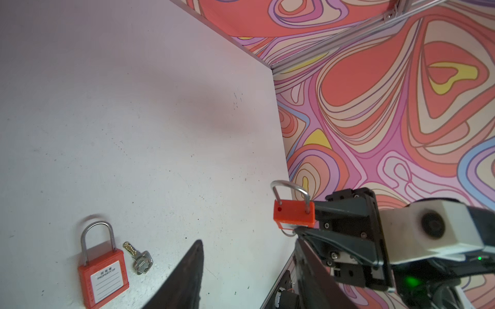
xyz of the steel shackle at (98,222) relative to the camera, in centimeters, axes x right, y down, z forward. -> (-18.2, 8.0, 20.9)
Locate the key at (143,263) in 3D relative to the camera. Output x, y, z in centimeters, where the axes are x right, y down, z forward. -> (-15.2, 15.0, 24.8)
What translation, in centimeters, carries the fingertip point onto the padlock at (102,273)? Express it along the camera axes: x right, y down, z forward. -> (-16.8, 7.9, 10.4)
